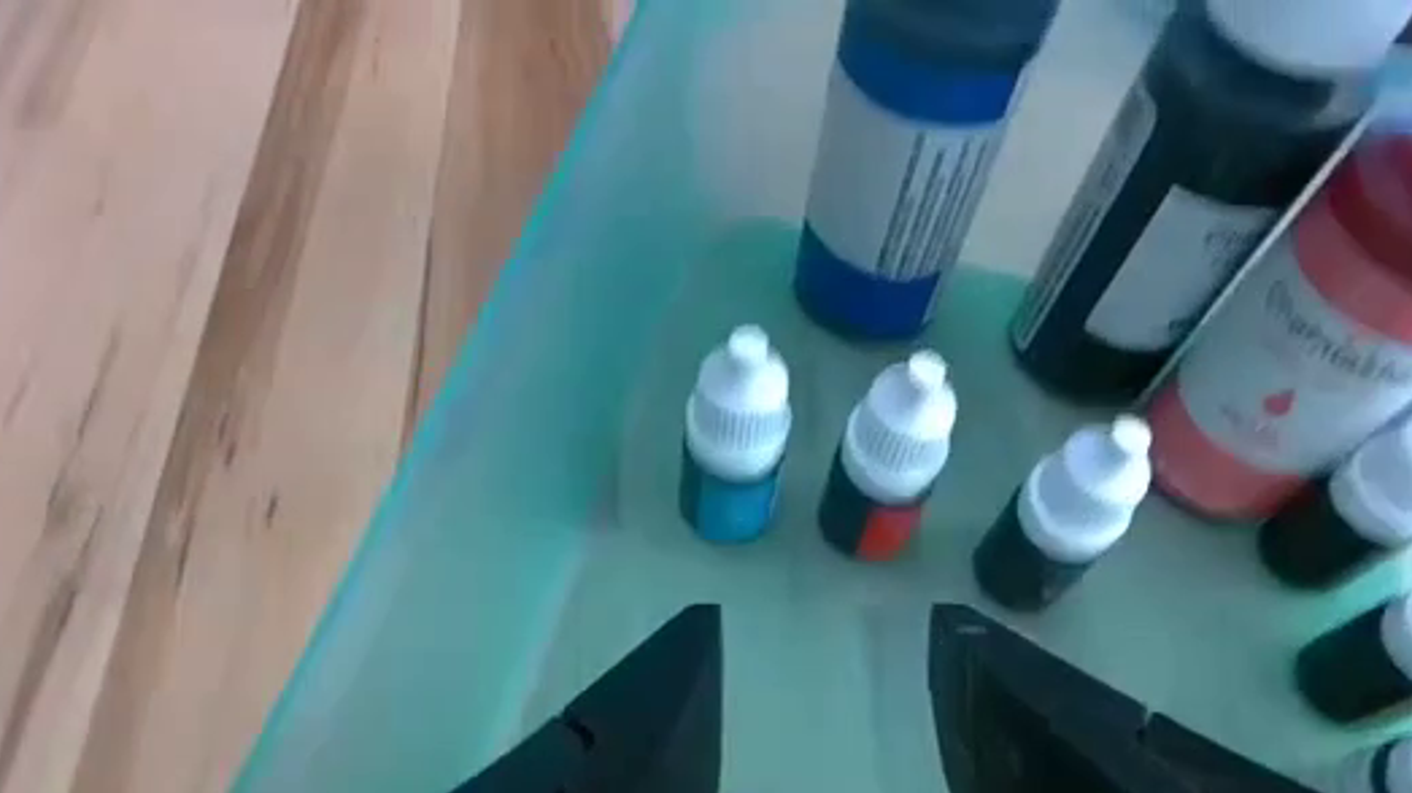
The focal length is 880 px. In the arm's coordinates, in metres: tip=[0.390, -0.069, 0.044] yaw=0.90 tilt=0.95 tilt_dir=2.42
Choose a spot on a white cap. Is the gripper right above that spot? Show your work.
White cap: at (741, 400)
Spot straight below the gripper: (788, 766)
Error right in the image ≈ -0.011 m
Error up in the image ≈ 0.045 m
Image right, in the arm's axes = (cos(yaw), sin(yaw)) = (cos(0.90), sin(0.90)) = (0.622, 0.783)
Image up, in the arm's axes = (-sin(yaw), cos(yaw)) = (-0.783, 0.622)
Move = error right × image right + error up × image up = -0.011 × (0.622, 0.783) + 0.045 × (-0.783, 0.622) = (-0.042, 0.019) m
New position = tip + move = (0.390, -0.069) + (-0.042, 0.019) = (0.348, -0.050) m
Length of the move = √((-0.042)² + 0.019²) = 0.046 m
Lined up (within 0.02 m)? 0.046 ≥ 0.02, so no
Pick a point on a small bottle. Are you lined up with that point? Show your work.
Small bottle: at (1065, 521)
Spot straight below the gripper: (788, 766)
Error right in the image ≈ 0.043 m
Error up in the image ≈ 0.031 m
Image right, in the arm's axes = (cos(yaw), sin(yaw)) = (cos(0.90), sin(0.90)) = (0.622, 0.783)
Image up, in the arm's axes = (-sin(yaw), cos(yaw)) = (-0.783, 0.622)
Move = error right × image right + error up × image up = 0.043 × (0.622, 0.783) + 0.031 × (-0.783, 0.622) = (0.002, 0.053) m
New position = tip + move = (0.390, -0.069) + (0.002, 0.053) = (0.392, -0.016) m
Length of the move = √(0.002² + 0.053²) = 0.053 m
Lined up (within 0.02 m)? 0.053 ≥ 0.02, so no
